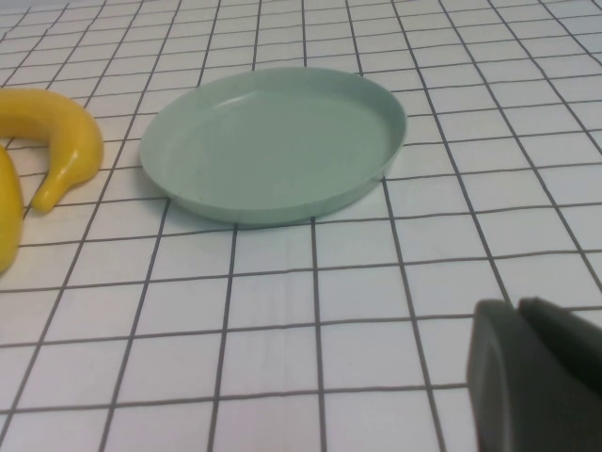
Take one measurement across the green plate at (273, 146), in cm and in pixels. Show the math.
Real size ≈ 18.2 cm
Edges: (141, 156), (404, 137)
Apparent size = √((404 - 141)² + (156 - 137)²) = 264 px
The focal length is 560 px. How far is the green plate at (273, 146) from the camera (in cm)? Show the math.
Depth = focal length · real size / apparent size = 560 · 18.2 / 264 = 38.6 cm
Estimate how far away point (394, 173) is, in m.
0.384
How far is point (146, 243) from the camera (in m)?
0.343
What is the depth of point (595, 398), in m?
0.079
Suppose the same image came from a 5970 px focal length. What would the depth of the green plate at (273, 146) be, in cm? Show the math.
Depth = focal length · real size / apparent size = 5970 · 18.2 / 264 = 411.6 cm
